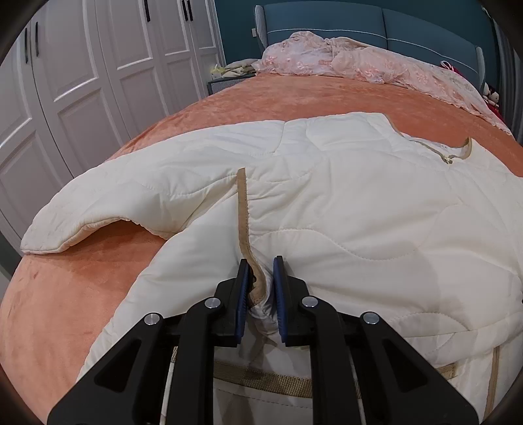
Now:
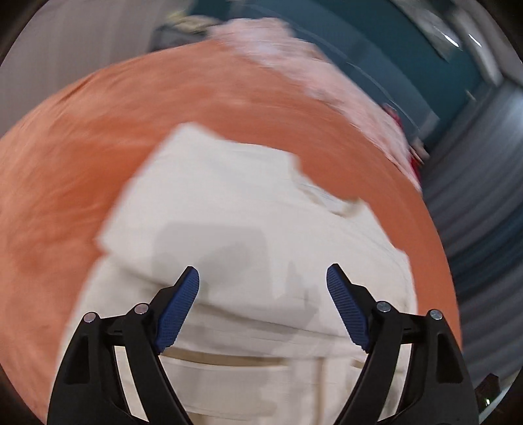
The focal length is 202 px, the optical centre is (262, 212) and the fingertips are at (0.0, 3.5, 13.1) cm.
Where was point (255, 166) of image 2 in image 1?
[348, 126]
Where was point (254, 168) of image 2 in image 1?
[349, 128]
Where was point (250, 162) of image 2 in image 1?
[342, 124]
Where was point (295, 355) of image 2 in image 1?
[465, 353]
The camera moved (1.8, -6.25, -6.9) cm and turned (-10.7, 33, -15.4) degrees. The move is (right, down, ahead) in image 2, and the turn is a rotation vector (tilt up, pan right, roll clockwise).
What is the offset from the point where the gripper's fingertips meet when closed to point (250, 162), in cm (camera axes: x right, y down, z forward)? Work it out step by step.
In image 1: (342, 124)
Lens distortion: large, but it mostly cancels out here
With the camera's turn undone = (342, 124) rotated by (10.7, -33, 15.4) degrees = (250, 94)
Disparity in y = 94 − 162 = -68 px
Pixels from centre = 94 − 212 = -118 px
Depth = (focal length × move down − pixels from centre × move ahead) / disparity = (202 × (-6.25) − (-118) × (-6.9)) / (-68) = (-1262.5 − 814.2) / (-68) = -2076.7 / (-68) = 30.5 cm
Right of the camera ≈ -1.7 cm
Down from the camera ≈ -7.8 cm
Offset = (right, down, depth) − fingertips = (-1.7, -7.8, 30.5) − (0.0, 3.5, 13.1) = (-1.7, -11.3, 17.4) cm
Is that point where the fingertips would close? no
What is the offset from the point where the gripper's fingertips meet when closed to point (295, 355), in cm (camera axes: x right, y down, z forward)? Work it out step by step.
In image 1: (465, 353)
Lens distortion: too large to triangulate
Depth by eye ≈ 17.4 cm
Right of the camera ≈ 3.5 cm
Down from the camera ≈ 15.3 cm
Offset = (right, down, depth) − fingertips = (3.5, 15.3, 17.4) − (0.0, 3.5, 13.1) = (3.5, 11.8, 4.3) cm
Is that point where the fingertips would close? no
